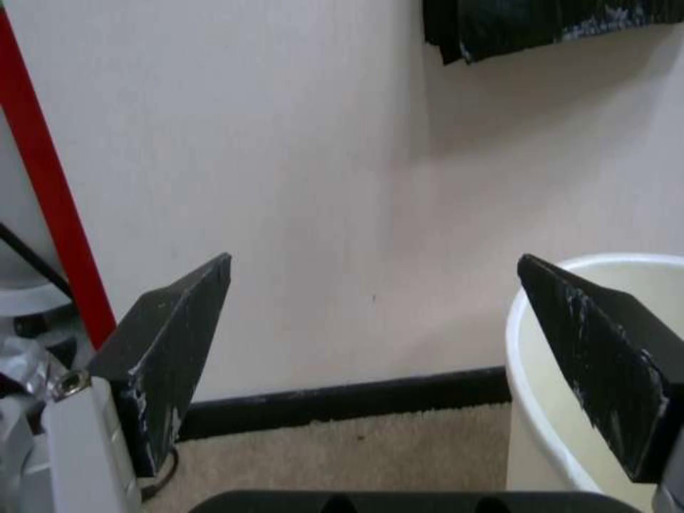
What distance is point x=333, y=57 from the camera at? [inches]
14.5

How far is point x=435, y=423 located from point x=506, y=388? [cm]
11.9

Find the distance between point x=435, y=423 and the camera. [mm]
534

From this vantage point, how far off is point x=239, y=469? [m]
0.505

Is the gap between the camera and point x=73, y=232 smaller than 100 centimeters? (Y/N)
Y

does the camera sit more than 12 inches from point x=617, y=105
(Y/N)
Y

